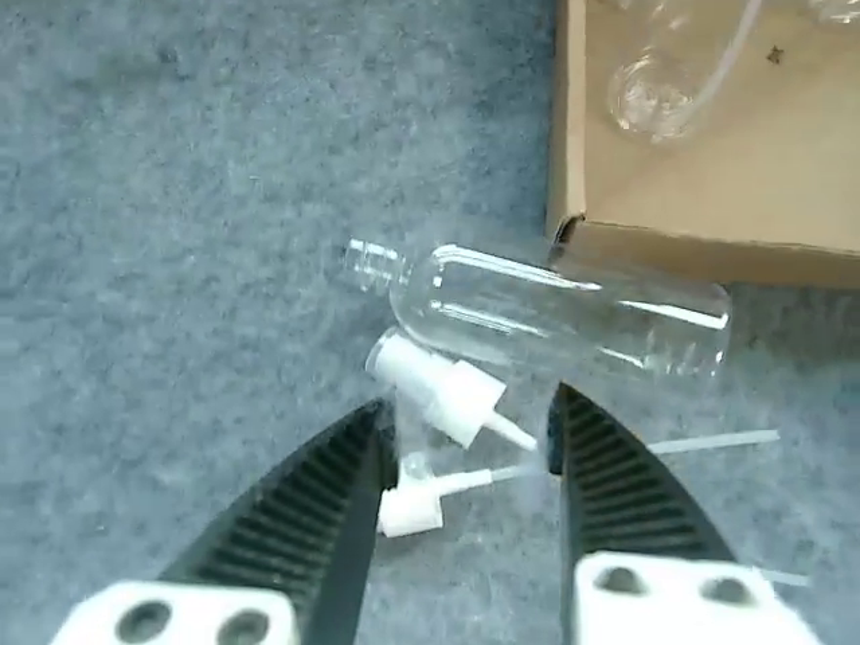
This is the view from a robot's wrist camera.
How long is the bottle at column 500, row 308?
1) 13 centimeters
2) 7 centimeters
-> 1
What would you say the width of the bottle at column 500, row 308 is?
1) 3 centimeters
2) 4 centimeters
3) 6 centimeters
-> 2
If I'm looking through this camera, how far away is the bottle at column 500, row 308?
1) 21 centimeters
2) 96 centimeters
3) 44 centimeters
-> 1
